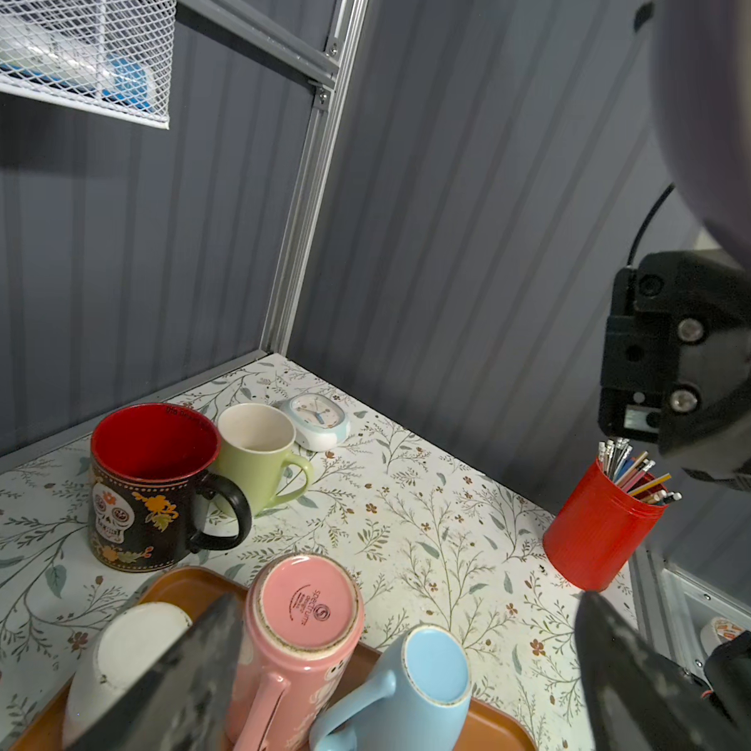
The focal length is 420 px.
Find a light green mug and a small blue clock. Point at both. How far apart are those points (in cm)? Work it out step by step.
Light green mug: pixel (258, 455), depth ≈ 43.3 cm
Small blue clock: pixel (320, 420), depth ≈ 64.1 cm
Gap in the image plane ≈ 2.5 cm
Depth gap = 64.1 - 43.3 = 20.8 cm
Straight-line distance = √(gap in the image plane² + depth gap²) = √(2.5² + 20.8²) = 20.9 cm
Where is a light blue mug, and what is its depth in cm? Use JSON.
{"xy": [408, 708], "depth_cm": 29.4}
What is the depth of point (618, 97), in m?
0.550
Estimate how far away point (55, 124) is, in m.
0.373
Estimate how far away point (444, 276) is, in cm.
70.2
